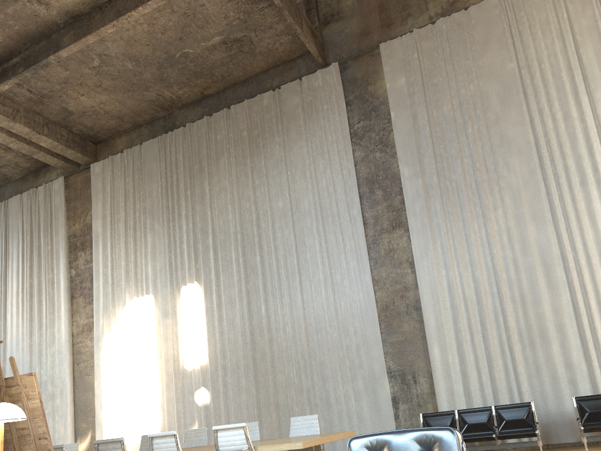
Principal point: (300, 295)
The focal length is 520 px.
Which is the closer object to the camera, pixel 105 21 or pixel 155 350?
pixel 105 21

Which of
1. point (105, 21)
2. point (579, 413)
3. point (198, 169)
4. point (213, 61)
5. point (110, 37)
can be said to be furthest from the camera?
point (198, 169)

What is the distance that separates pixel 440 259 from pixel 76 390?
397 inches

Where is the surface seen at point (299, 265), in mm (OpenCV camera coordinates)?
(-32, -659, 11286)

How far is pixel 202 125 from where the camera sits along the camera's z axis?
13158 millimetres

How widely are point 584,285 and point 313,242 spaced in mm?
5266

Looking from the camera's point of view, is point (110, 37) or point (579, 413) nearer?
point (579, 413)

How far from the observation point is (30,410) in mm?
3673

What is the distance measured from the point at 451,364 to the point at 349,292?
2.49m

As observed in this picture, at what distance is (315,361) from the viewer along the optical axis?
10752mm

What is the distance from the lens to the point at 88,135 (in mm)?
14553

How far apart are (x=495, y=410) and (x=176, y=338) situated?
7.45 meters

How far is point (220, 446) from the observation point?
219 inches

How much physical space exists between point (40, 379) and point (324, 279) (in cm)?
880

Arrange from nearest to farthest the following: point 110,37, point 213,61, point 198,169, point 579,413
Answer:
1. point 579,413
2. point 110,37
3. point 213,61
4. point 198,169

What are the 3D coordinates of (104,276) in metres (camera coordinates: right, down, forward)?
(-5.26, -0.49, 13.81)

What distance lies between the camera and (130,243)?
44.7ft

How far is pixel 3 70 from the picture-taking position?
11330 millimetres

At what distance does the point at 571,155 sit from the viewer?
364 inches

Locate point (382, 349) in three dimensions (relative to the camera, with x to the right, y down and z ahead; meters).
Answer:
(1.62, 1.08, 10.20)

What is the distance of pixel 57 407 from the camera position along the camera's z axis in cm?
1375

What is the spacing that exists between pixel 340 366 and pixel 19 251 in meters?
10.9
